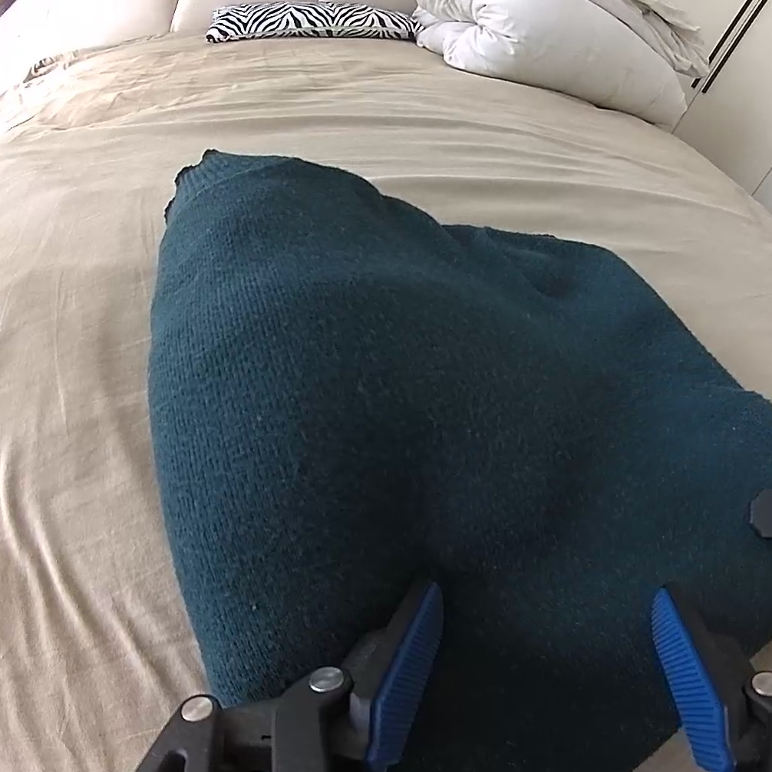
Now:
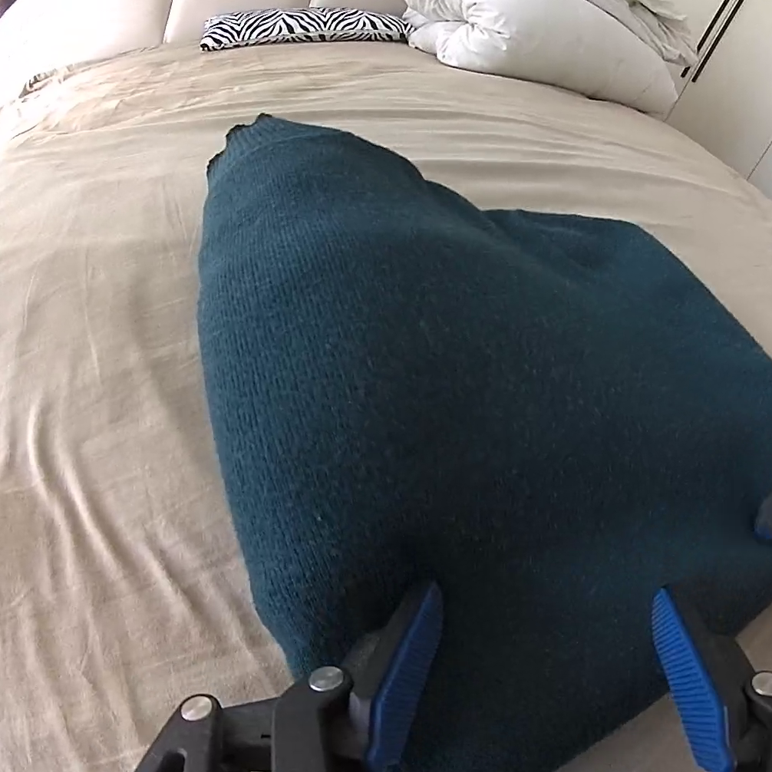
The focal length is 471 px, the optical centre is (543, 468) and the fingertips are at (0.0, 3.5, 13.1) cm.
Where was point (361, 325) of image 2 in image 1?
[294, 393]
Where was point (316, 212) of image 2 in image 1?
[252, 263]
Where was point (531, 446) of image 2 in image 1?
[470, 520]
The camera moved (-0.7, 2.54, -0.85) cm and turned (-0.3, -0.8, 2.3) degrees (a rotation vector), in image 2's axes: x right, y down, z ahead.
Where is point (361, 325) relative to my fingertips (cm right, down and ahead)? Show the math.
Same point in image 1: (294, 393)
Lens distortion: too large to triangulate
Depth ~ 11.2 cm
Right of the camera ~ -4.7 cm
Down from the camera ~ -3.7 cm
From the fingertips = (right, down, depth) - fingertips = (-4.7, -3.7, 11.2) - (0.0, 3.5, 13.1) = (-4.7, -7.2, -1.9) cm
Between the fingers? no
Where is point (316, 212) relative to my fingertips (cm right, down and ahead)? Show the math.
Same point in image 1: (252, 263)
Lens distortion: too large to triangulate
Depth ~ 12.3 cm
Right of the camera ~ -7.3 cm
Down from the camera ~ -8.3 cm
From the fingertips = (right, down, depth) - fingertips = (-7.3, -8.3, 12.3) - (0.0, 3.5, 13.1) = (-7.3, -11.8, -0.8) cm
Between the fingers? no
